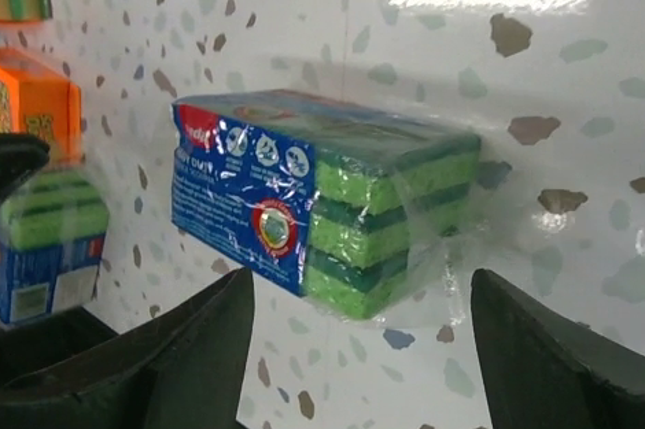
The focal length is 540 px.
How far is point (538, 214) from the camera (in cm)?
22.0
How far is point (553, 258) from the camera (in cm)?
21.9
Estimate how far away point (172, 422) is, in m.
0.09
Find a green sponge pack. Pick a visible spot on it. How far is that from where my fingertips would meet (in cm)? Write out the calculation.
Where the fingertips would meet: pixel (361, 281), depth ≈ 14.9 cm
Green sponge pack: pixel (330, 195), depth ≈ 19.4 cm
Forward = object depth - fingertip depth = 19.4 - 14.9 = 4.5 cm
Right of the fingertips ≈ -1.2 cm
Down from the fingertips ≈ -2.6 cm
Total distance = √(forward² + right² + down²) = √(4.5² + (-1.2)² + (-2.6)²) = 5.3 cm
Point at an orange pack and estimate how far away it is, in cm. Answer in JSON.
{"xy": [15, 95], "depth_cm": 43.6}
